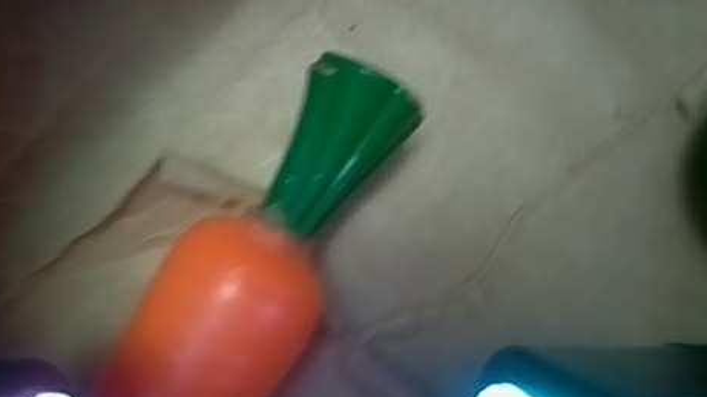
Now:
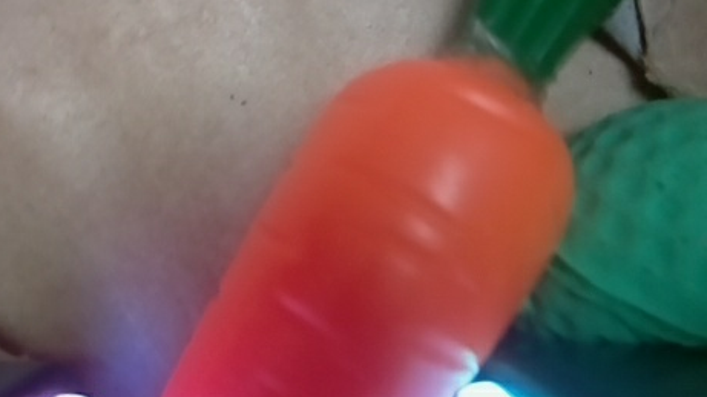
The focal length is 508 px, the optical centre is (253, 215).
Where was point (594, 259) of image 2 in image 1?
out of view
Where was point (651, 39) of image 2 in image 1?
out of view
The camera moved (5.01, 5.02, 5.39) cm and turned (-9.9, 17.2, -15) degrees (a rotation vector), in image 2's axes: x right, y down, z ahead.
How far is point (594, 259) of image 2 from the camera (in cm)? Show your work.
Match in image 1: out of view, so can't triangulate
Estimated depth ≈ 6.3 cm
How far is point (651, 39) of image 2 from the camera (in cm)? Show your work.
Match in image 1: out of view, so can't triangulate
Estimated depth ≈ 6.8 cm
